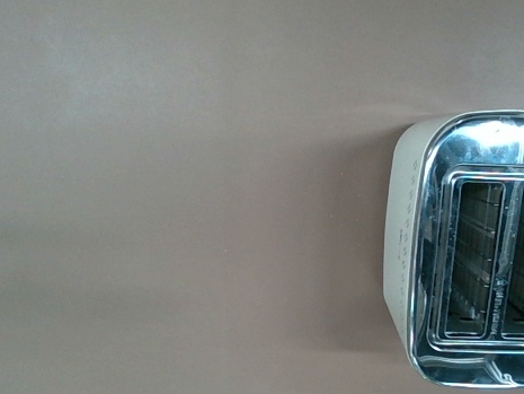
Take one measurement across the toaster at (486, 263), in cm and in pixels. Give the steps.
True span ≈ 24.4 cm
Opposite edges: (475, 385), (501, 112)
Span in pixels = √((501 − 475)² + (385 − 112)²) = 274 px
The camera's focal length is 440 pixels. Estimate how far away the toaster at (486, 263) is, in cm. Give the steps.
Depth = focal length × true span / span in pixels = 440 × 24.4 / 274 = 39.2 cm
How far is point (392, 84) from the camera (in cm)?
50.8
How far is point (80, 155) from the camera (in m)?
0.525
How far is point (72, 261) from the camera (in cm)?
55.6
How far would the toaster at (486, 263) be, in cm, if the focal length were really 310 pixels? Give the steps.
Depth = focal length × true span / span in pixels = 310 × 24.4 / 274 = 27.6 cm
